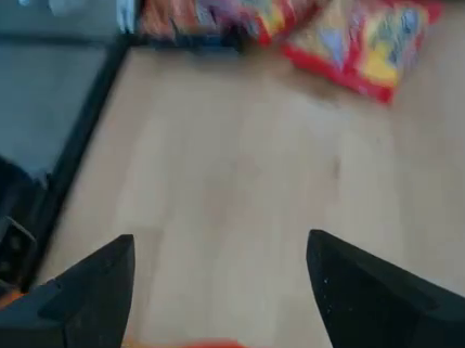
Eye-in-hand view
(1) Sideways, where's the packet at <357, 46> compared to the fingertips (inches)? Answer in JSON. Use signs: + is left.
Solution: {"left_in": -6.2}
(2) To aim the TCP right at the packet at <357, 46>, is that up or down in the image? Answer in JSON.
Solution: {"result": "up"}
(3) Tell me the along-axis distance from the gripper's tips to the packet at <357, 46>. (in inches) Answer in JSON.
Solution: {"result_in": 11.0}
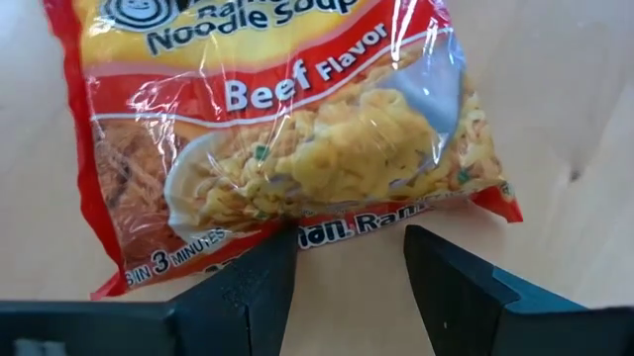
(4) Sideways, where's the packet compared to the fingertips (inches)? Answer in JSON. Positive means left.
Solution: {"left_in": 1.0}
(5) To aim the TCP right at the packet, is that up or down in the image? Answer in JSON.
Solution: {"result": "up"}
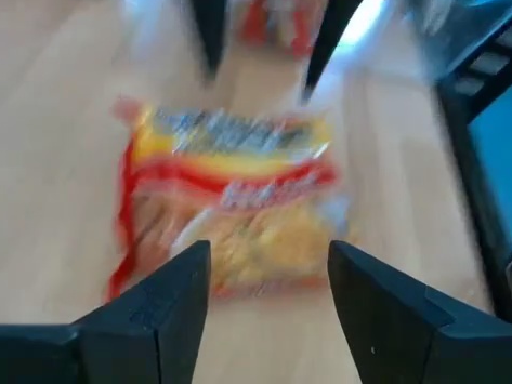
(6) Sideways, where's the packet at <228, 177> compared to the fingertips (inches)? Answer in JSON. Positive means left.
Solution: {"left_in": 0.5}
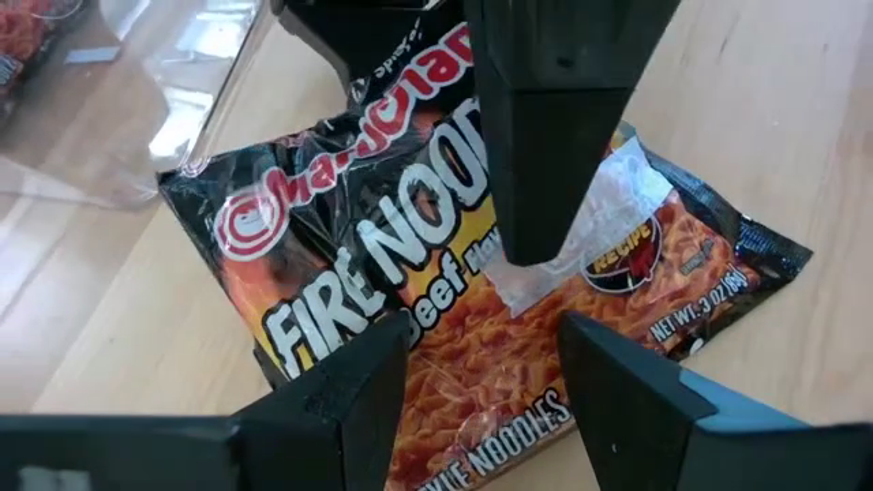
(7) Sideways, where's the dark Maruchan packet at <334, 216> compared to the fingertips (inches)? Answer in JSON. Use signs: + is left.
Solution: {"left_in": 1.5}
